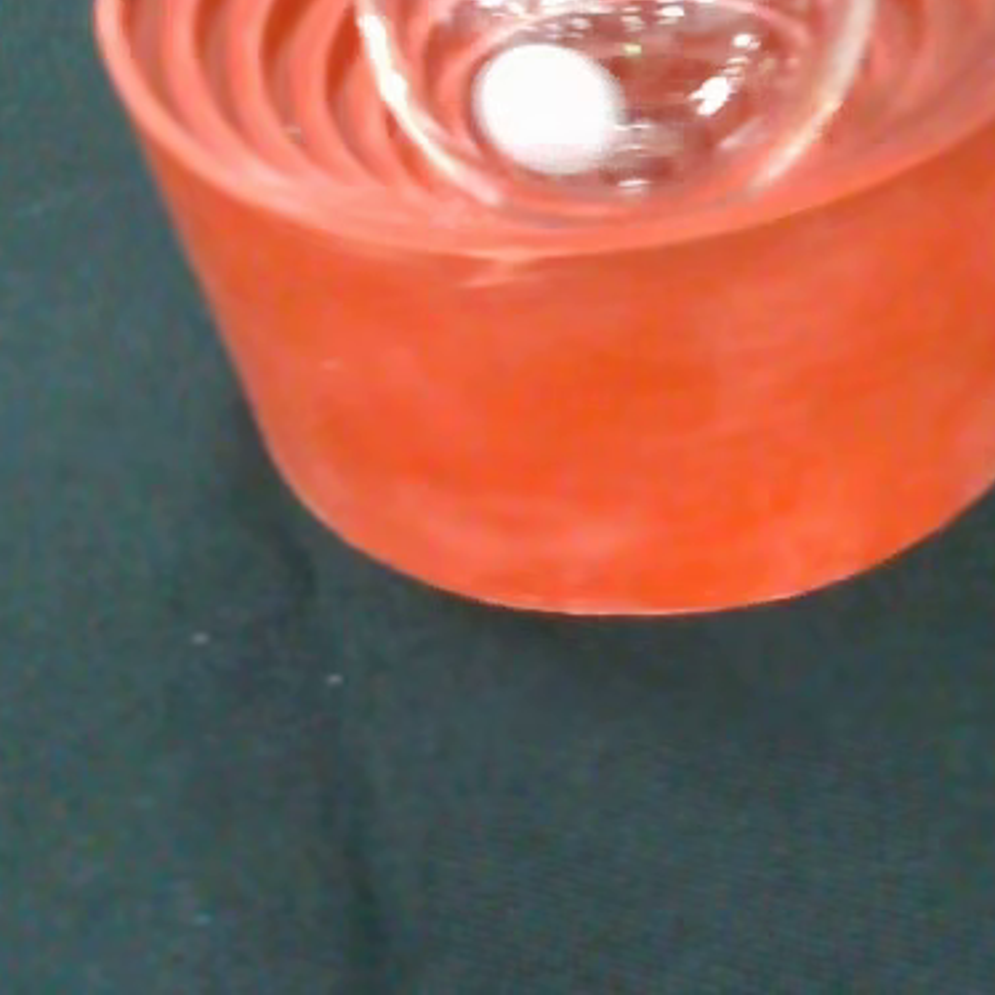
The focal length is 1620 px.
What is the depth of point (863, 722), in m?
0.145
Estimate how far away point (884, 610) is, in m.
0.152
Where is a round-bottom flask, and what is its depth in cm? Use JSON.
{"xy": [637, 30], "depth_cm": 14.6}
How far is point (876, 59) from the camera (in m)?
0.155
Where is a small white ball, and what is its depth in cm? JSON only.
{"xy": [549, 105], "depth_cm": 14.5}
